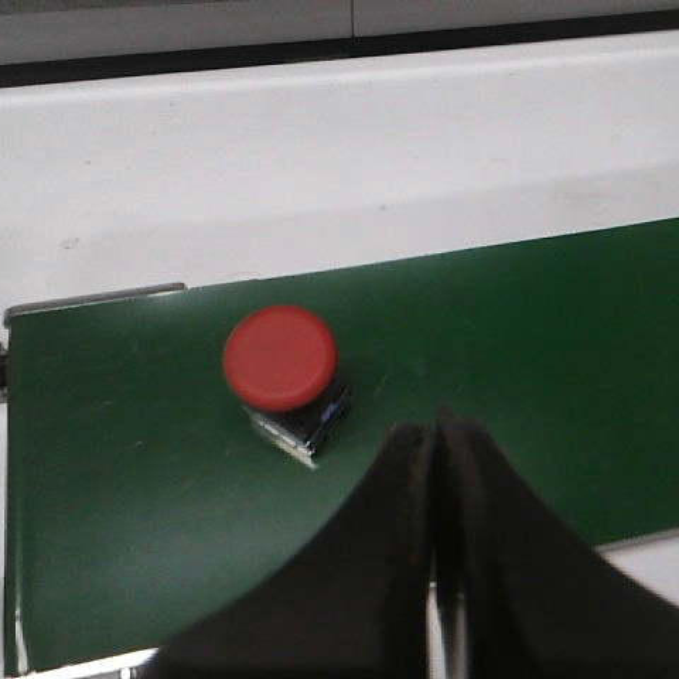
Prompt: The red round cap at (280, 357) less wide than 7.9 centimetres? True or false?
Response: true

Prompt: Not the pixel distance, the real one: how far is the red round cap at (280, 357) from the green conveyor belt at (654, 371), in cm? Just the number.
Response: 17.7

